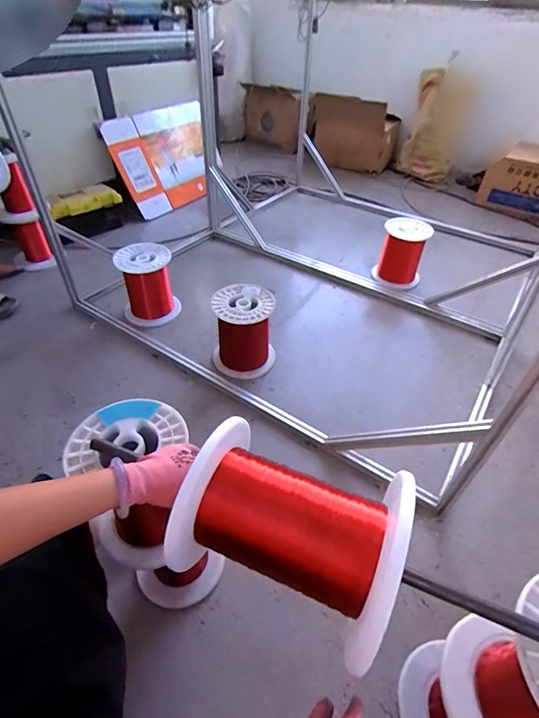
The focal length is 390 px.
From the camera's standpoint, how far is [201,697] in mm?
713

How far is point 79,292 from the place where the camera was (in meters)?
1.630

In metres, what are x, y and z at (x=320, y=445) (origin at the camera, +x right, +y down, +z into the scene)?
(0.141, 0.242, 1.082)

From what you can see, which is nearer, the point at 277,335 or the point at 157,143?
the point at 277,335

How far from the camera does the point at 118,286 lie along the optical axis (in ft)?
5.264

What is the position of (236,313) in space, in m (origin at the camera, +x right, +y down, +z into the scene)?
(-0.096, -0.135, 1.152)

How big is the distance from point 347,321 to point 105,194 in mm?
1371

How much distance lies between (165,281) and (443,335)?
103.4cm

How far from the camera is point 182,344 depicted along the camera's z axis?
139.1 centimetres

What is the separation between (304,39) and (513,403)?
2142 mm

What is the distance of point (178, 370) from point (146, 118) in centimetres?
149.2

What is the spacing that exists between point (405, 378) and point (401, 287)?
53.7cm

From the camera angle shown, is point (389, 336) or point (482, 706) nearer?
point (482, 706)

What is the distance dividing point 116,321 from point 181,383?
0.377 metres

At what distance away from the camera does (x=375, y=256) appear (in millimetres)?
1899

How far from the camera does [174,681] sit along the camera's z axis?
28.46 inches

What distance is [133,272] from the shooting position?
1.324m

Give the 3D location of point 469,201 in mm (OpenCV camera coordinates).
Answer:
(1259, -993, 2444)

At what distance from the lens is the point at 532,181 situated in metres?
2.121

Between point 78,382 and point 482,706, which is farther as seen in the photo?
point 78,382

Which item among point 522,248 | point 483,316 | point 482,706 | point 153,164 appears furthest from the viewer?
point 153,164

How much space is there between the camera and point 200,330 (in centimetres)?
140.7

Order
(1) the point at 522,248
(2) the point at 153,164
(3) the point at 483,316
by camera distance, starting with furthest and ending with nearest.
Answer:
1. (2) the point at 153,164
2. (1) the point at 522,248
3. (3) the point at 483,316
